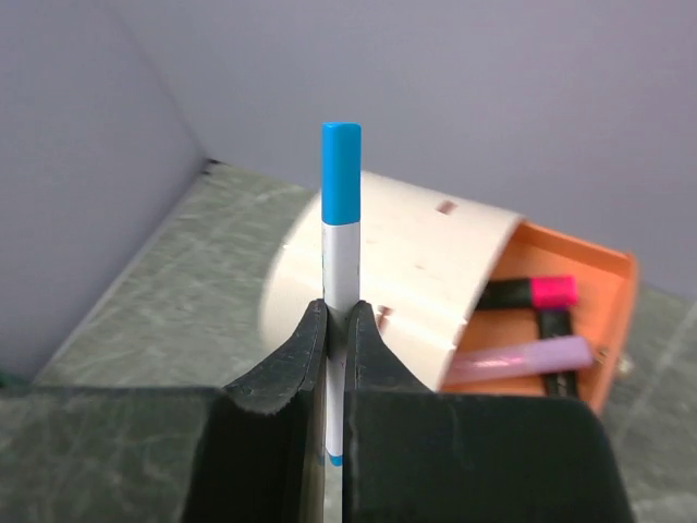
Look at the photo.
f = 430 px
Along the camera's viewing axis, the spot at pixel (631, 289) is 29.3 cm out.
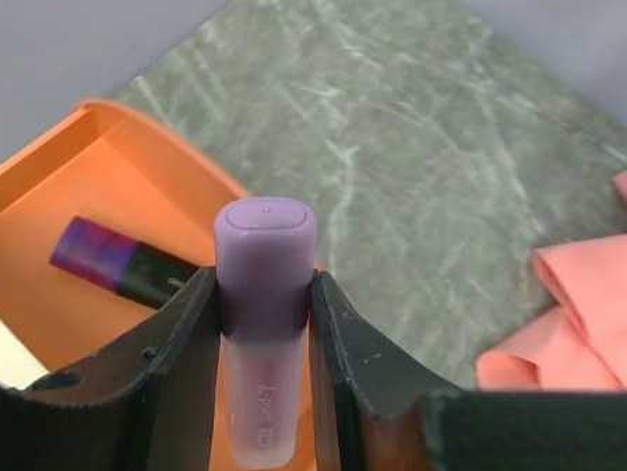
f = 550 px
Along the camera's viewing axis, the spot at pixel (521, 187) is 54.6 cm out.
